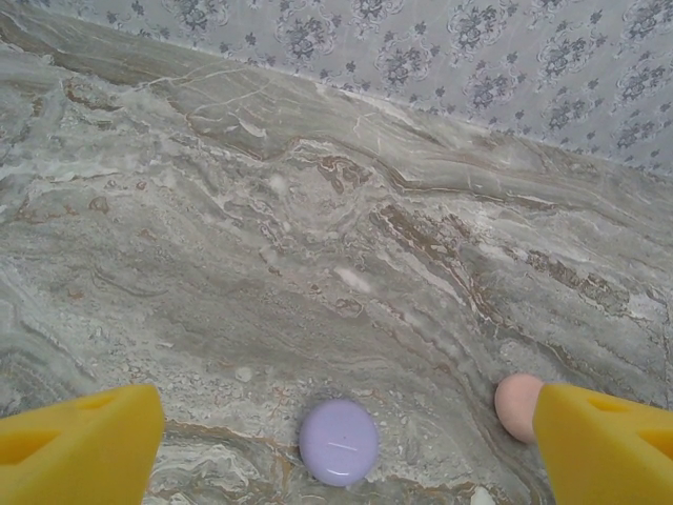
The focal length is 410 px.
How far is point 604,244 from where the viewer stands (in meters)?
0.46

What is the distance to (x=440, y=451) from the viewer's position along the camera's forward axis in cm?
28.1

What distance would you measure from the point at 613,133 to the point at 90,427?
0.68 meters

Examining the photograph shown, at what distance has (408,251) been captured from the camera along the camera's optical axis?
0.37 metres

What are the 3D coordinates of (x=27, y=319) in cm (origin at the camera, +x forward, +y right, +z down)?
(25.0, -19.3, 4.1)

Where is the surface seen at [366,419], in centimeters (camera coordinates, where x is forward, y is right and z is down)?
(26.1, 1.6, 10.5)

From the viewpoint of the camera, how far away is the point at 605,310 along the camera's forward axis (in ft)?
1.33

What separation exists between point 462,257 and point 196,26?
14.58 inches

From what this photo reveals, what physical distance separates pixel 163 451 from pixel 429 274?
0.24 meters

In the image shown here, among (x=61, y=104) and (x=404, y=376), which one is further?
(x=61, y=104)

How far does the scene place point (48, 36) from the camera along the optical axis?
0.39 m

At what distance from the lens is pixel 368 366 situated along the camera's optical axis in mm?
300

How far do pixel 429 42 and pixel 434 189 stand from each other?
6.78 inches

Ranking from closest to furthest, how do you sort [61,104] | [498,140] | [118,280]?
[118,280] → [61,104] → [498,140]

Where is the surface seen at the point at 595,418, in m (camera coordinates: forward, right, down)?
(0.071, 0.044, 0.029)

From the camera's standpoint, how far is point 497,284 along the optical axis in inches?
15.01

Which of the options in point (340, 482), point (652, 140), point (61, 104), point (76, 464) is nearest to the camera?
point (76, 464)

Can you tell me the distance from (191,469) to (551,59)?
537mm

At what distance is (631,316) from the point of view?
0.41 metres

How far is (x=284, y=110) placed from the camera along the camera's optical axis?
427 millimetres

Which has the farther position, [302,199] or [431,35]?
[431,35]

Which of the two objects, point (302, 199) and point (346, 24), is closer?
point (302, 199)

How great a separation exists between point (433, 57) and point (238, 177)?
27.7 centimetres
